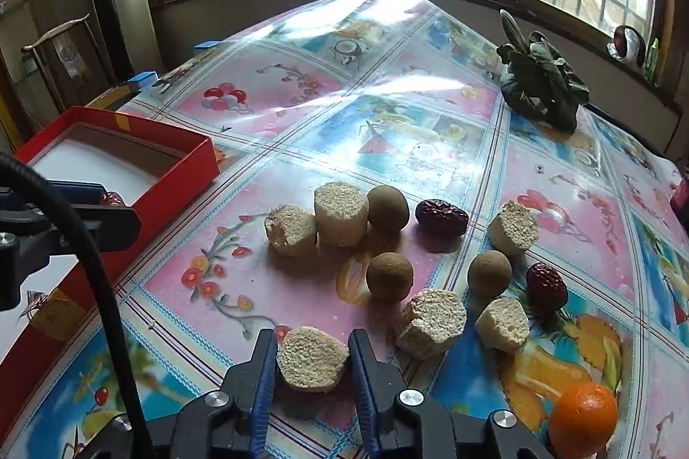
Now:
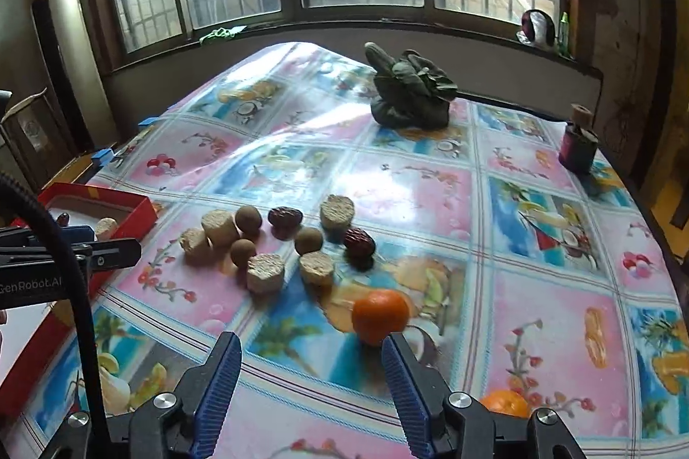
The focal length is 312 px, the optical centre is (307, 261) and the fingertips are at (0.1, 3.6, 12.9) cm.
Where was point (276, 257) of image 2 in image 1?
[454, 299]
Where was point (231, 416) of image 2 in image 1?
out of view
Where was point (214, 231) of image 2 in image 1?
[337, 223]
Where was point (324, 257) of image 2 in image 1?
[516, 309]
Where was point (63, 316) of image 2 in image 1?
[49, 328]
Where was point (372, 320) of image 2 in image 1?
[588, 432]
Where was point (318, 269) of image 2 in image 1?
[513, 330]
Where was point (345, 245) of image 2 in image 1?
[527, 285]
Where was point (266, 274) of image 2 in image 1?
[442, 332]
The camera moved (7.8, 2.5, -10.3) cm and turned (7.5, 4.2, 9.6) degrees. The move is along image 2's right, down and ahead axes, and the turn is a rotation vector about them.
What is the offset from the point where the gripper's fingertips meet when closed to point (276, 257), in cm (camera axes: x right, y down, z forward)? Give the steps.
Same point in image 1: (454, 299)
Lens distortion: small
With the camera's turn undone = (454, 299) rotated by (-7.5, -4.2, -9.6) degrees = (437, 316)
Disparity in x = 437 - 276 = 161 px
Pixels from centre = 437 - 307 = 130 px
Depth = (focal length * move right - pixels from centre * move ahead) / disparity = (312 * 7.8 - 130 * (-10.3)) / 161 = (2433.6 - (-1339)) / 161 = 3772.6 / 161 = 23.4 cm
Right of the camera = (x - centre x) * depth / focal length = (276 - 307) * 23.4 / 312 = -2.3 cm
Down from the camera = (y - centre y) * depth / focal length = (257 - 261) * 23.4 / 312 = -0.3 cm
From the fingertips = (right, down, depth) - fingertips = (-2.3, -0.3, 23.4) - (0.1, 3.6, 12.9) = (-2.4, -3.9, 10.5) cm
Would the fingertips close on that exact spot? no
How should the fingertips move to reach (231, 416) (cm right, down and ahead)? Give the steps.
Same point in image 1: out of view, so can't triangulate
Depth by eye ~ 16.2 cm
Right of the camera ~ -4.4 cm
Down from the camera ~ 9.0 cm
From the fingertips = (right, down, depth) - fingertips = (-4.4, 9.0, 16.2) - (0.1, 3.6, 12.9) = (-4.5, 5.4, 3.3) cm
Would the fingertips close on that exact spot? no
